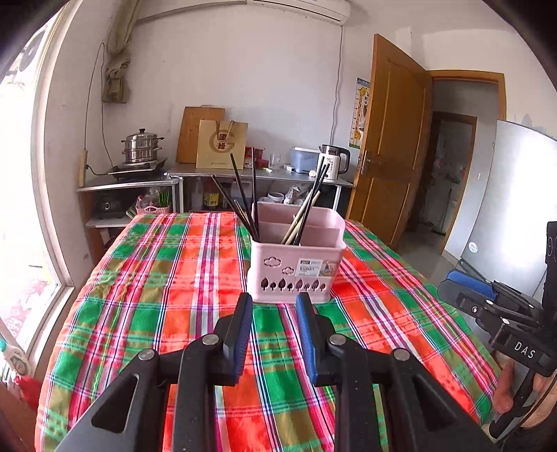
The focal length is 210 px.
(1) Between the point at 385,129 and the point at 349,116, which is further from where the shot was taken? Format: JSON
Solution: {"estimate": "point at 349,116"}
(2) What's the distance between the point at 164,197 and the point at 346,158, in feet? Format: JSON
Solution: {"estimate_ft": 3.9}
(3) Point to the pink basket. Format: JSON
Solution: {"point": [296, 267]}
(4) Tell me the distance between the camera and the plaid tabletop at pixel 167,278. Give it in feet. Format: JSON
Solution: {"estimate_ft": 1.2}
